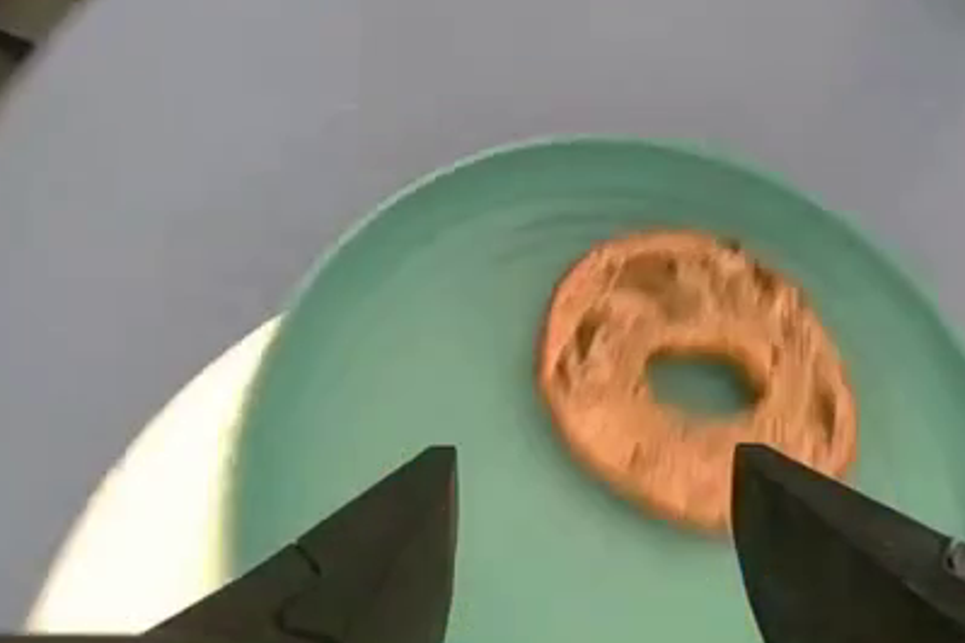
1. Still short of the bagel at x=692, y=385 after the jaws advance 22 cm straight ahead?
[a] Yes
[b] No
[b]
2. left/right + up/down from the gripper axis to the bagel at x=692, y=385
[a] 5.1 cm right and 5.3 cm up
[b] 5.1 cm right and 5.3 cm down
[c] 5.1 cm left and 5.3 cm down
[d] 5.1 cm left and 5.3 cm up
[b]
